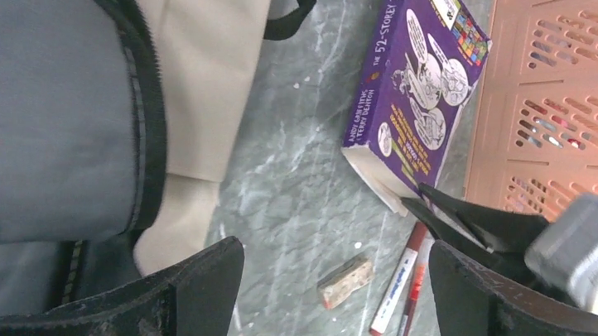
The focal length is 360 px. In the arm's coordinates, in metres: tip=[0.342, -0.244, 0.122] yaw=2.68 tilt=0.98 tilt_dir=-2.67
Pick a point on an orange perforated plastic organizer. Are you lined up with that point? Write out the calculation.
Orange perforated plastic organizer: at (590, 112)
Going straight down, the gripper lands at: (224, 206)
Gap right in the picture ≈ 0.294 m
Gap up in the picture ≈ 0.072 m
Picture right, in the arm's axes = (cos(yaw), sin(yaw)) = (cos(2.68), sin(2.68)) = (-0.895, 0.445)
Picture up, in the arm's axes = (-sin(yaw), cos(yaw)) = (-0.445, -0.895)
Move = gap right × picture right + gap up × picture up = 0.294 × (-0.895, 0.445) + 0.072 × (-0.445, -0.895) = (-0.295, 0.066) m
Goal = tip + move = (0.342, -0.244) + (-0.295, 0.066) = (0.047, -0.178) m
Distance to move = √((-0.295)² + 0.066²) = 0.302 m
Lined up (within 0.02 m)? 0.302 ≥ 0.02, so no
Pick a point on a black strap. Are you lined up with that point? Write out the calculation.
Black strap: at (283, 26)
Going straight down, the gripper lands at: (224, 206)
Gap right in the picture ≈ 0.025 m
Gap up in the picture ≈ 0.109 m
Picture right, in the arm's axes = (cos(yaw), sin(yaw)) = (cos(2.68), sin(2.68)) = (-0.895, 0.445)
Picture up, in the arm's axes = (-sin(yaw), cos(yaw)) = (-0.445, -0.895)
Move = gap right × picture right + gap up × picture up = 0.025 × (-0.895, 0.445) + 0.109 × (-0.445, -0.895) = (-0.071, -0.086) m
Goal = tip + move = (0.342, -0.244) + (-0.071, -0.086) = (0.271, -0.330) m
Distance to move = √((-0.071)² + (-0.086)²) = 0.112 m
Lined up (within 0.02 m)? 0.112 ≥ 0.02, so no
